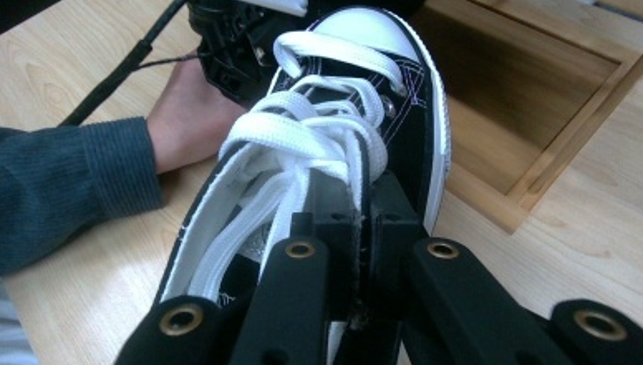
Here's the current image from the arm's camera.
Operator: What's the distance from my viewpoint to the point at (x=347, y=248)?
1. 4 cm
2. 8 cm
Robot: 2
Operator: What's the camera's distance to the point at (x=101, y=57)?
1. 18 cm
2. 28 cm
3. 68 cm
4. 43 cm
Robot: 4
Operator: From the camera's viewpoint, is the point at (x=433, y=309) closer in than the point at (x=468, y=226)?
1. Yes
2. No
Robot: 1
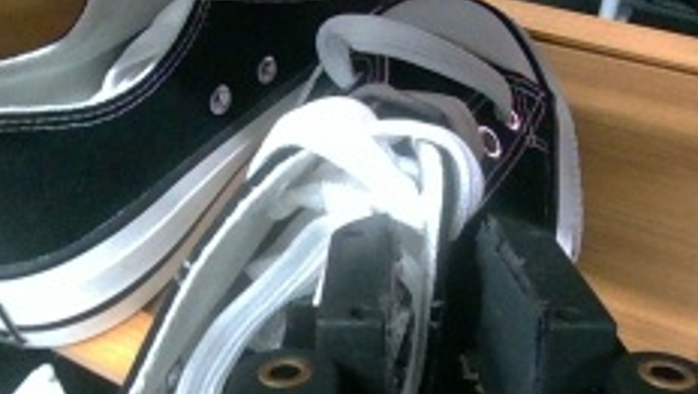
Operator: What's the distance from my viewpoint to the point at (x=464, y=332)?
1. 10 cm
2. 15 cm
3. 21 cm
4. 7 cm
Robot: 1
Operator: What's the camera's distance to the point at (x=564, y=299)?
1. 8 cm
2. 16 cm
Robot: 1
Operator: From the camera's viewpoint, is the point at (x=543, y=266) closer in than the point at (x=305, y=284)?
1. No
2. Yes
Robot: 2
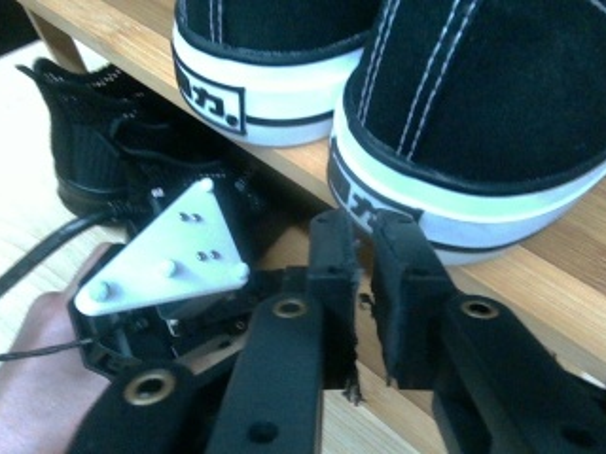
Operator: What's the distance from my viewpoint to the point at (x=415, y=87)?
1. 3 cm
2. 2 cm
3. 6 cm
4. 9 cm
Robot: 4
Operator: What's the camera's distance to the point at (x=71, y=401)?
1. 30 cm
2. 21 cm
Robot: 2
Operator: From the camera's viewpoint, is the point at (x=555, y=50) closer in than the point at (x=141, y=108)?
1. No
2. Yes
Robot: 2
